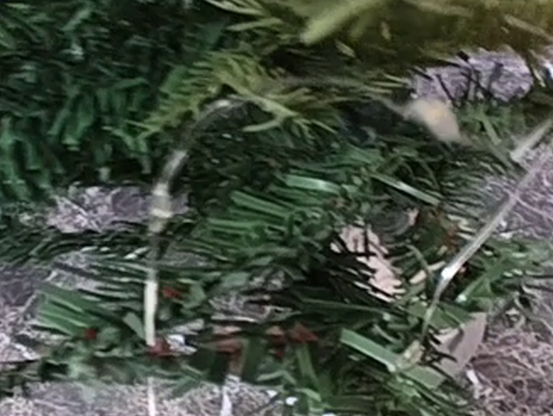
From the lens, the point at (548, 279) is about 27.8 centimetres away.
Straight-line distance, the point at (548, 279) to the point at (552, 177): 6.5 centimetres.
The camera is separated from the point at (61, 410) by 31.7 centimetres.
